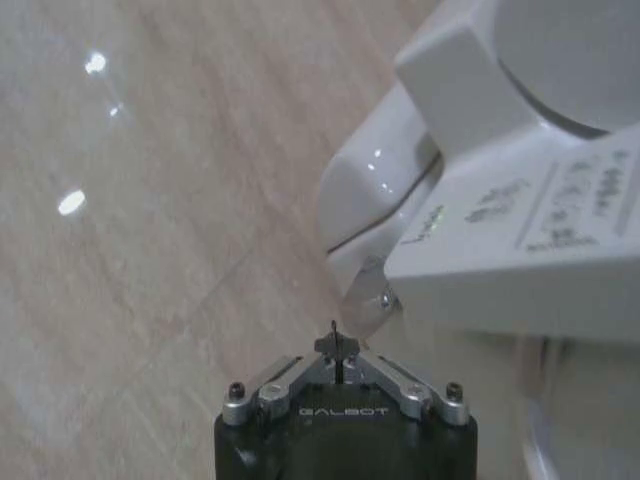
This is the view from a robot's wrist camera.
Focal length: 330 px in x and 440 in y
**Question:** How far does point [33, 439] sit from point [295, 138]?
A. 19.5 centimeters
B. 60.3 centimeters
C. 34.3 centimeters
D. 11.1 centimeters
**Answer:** C.

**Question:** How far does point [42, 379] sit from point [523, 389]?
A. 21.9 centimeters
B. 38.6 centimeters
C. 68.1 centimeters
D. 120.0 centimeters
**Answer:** B.

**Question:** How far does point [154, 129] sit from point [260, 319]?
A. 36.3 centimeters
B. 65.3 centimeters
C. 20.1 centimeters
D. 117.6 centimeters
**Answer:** C.

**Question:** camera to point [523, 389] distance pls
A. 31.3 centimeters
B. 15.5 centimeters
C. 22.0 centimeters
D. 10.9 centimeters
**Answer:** C.

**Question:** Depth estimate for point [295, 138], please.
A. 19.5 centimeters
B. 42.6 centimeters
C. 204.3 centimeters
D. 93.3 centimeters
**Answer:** B.

